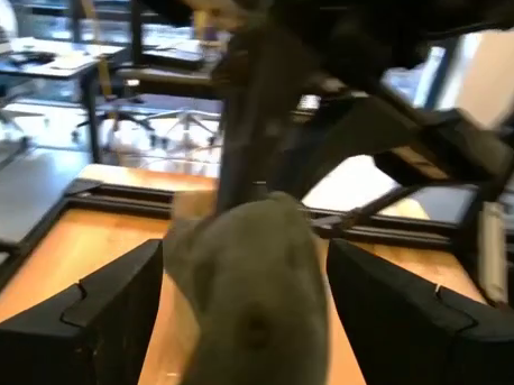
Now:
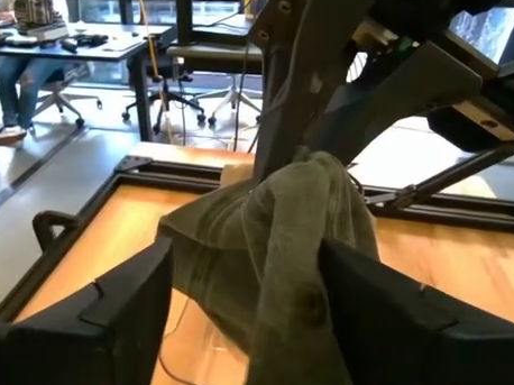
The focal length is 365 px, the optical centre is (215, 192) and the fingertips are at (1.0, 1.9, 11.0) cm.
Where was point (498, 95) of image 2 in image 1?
[431, 141]
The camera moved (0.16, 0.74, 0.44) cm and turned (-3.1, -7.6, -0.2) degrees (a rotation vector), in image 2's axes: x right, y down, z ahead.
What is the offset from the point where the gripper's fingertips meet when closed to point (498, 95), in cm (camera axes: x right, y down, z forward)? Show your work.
Match in image 1: (431, 141)
Lens distortion: small
With the camera's turn undone = (431, 141) rotated by (3.1, 7.6, 0.2) degrees = (505, 116)
Disparity in y = 116 − 95 = 21 px
Pixels from centre = 116 − 192 = -76 px
Depth = (focal length × move down − pixels from centre × move ahead) / disparity = (365 × 0.74 − (-76) × 0.44) / 21 = (270.1 − (-33.44)) / 21 = 303.54 / 21 = 14.5 cm
Right of the camera ≈ 11.5 cm
Down from the camera ≈ -3.9 cm
Offset = (right, down, depth) − fingertips = (11.5, -3.9, 14.5) − (1.0, 1.9, 11.0) = (10.5, -5.8, 3.5) cm
Is that point where the fingertips would close? no
